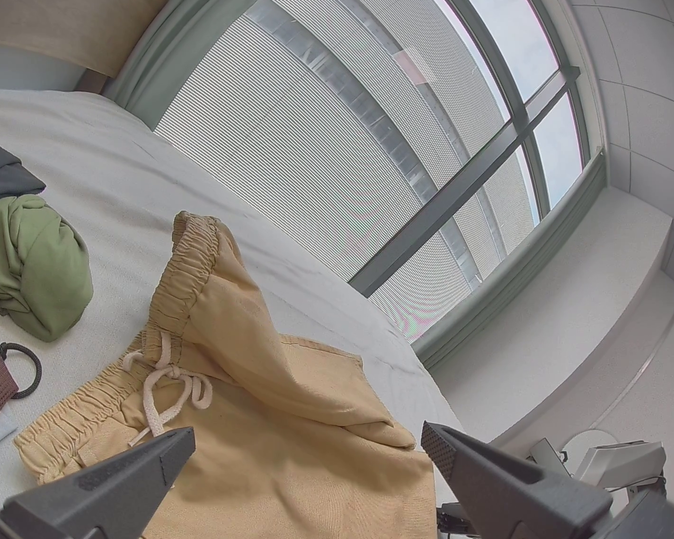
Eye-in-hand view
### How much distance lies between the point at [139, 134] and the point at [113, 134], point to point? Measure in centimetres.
Around 19 centimetres.

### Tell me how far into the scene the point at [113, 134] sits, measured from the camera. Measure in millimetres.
About 422 millimetres.

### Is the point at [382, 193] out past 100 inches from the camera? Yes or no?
no

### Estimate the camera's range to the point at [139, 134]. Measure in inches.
23 inches.

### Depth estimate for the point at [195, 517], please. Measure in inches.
4 inches, roughly.

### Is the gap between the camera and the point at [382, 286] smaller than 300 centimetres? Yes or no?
yes

